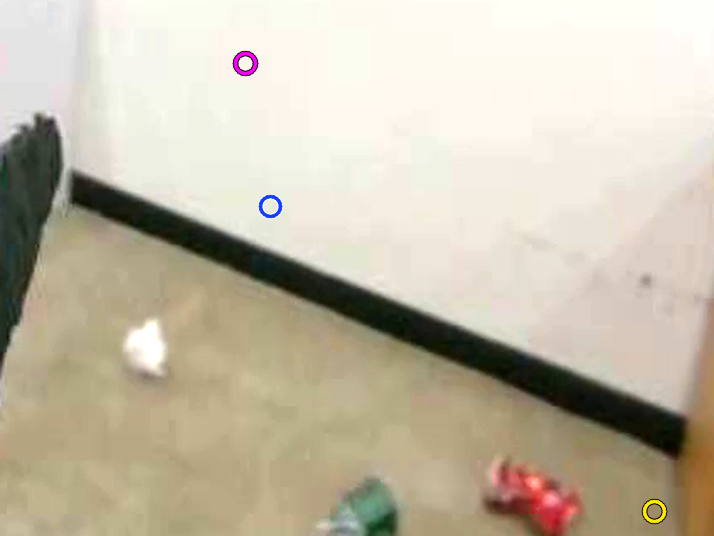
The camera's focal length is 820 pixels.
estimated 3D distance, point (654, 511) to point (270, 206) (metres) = 0.8
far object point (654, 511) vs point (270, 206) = point (270, 206)
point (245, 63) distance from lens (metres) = 1.5
